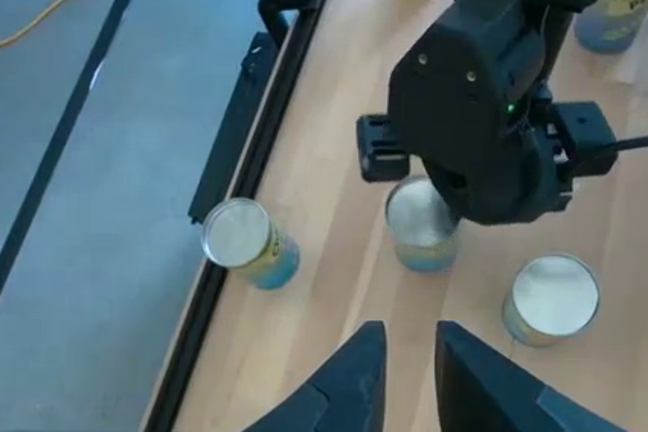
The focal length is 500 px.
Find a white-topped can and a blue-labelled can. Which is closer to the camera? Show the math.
White-topped can: pixel (552, 295), depth ≈ 39.9 cm
Blue-labelled can: pixel (247, 246), depth ≈ 45.5 cm
Compare the depths: 39.9 < 45.5
Closer to the camera: white-topped can
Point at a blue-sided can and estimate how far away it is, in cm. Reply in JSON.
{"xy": [610, 20], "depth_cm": 50.6}
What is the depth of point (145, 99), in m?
1.698
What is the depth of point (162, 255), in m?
1.505
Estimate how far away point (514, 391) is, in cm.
7.2
